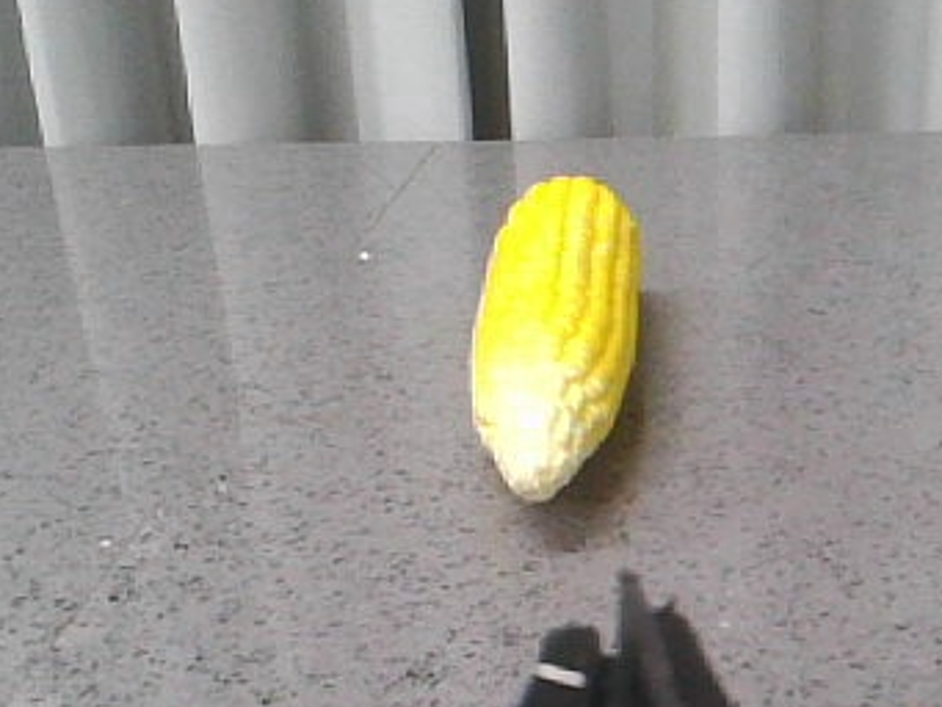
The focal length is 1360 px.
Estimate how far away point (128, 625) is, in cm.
30.8
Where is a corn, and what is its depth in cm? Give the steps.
Pixel: (556, 330)
Endpoints: (473, 335), (633, 343)
Size in the image = √((633 − 473)² + (343 − 335)²) = 160 px
Actual size ≈ 4.4 cm
Distance from the camera = focal length × actual size / size in the image = 1360 × 4.4 / 160 = 37.4 cm
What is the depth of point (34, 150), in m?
0.762
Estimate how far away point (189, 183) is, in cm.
68.2
